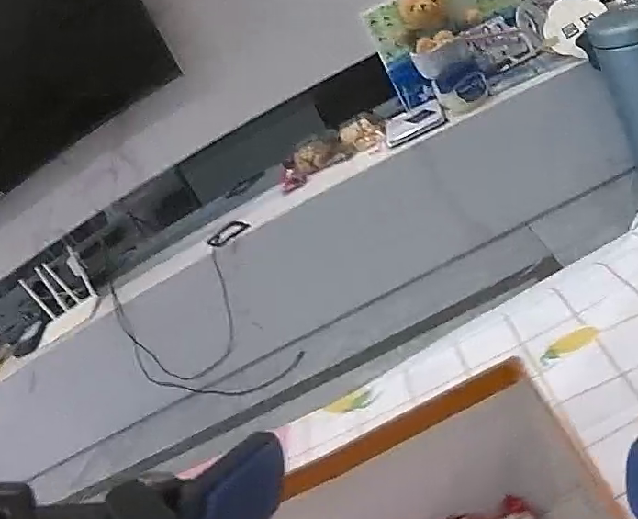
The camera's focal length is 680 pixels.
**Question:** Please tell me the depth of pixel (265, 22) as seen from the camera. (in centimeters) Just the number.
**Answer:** 164.2

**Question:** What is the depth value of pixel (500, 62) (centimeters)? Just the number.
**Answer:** 153.3

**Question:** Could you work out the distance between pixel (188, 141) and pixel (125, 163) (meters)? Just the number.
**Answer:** 0.182

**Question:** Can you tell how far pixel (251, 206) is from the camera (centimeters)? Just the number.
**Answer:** 174.7

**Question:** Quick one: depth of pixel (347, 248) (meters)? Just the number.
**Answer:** 1.576

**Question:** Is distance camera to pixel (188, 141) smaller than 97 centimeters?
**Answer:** No

